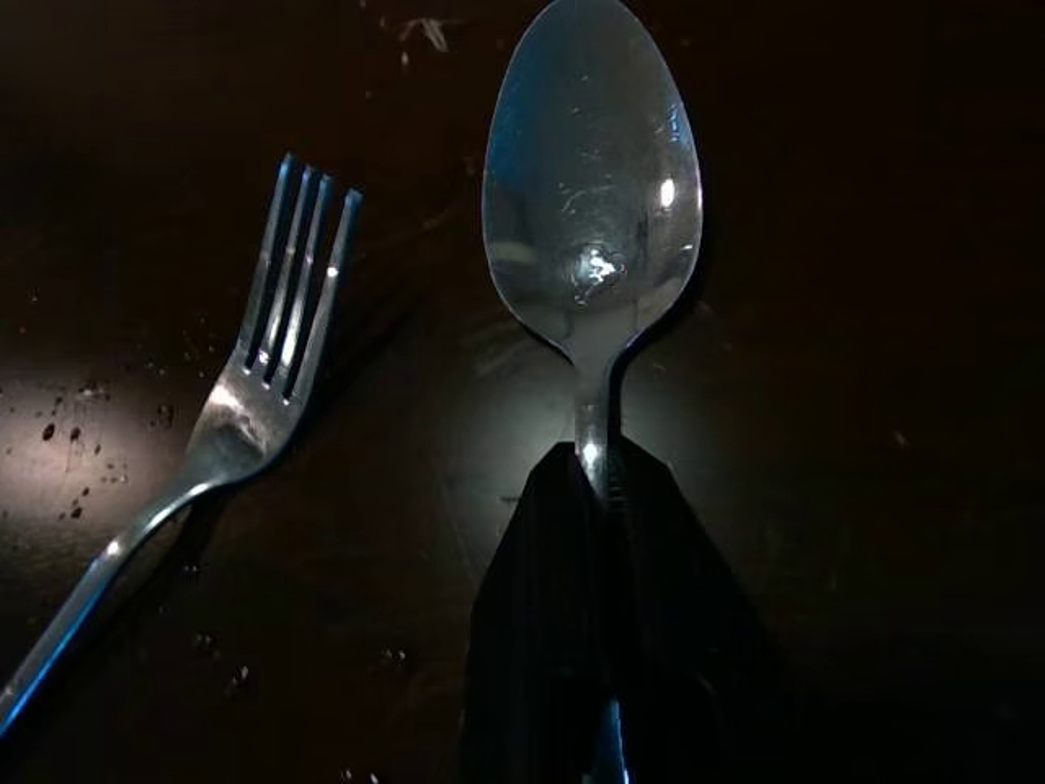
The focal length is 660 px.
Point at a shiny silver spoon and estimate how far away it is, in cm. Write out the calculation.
Pixel: (593, 208)
Endpoints: (487, 250), (696, 250)
Size in the image = 696 − 487 = 209 px
Actual size ≈ 3.7 cm
Distance = focal length × actual size / size in the image = 660 × 3.7 / 209 = 11.7 cm
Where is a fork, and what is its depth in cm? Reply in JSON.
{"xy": [249, 420], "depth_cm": 12.8}
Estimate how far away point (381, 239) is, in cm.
15.0
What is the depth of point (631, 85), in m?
0.110
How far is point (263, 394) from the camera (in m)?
0.129
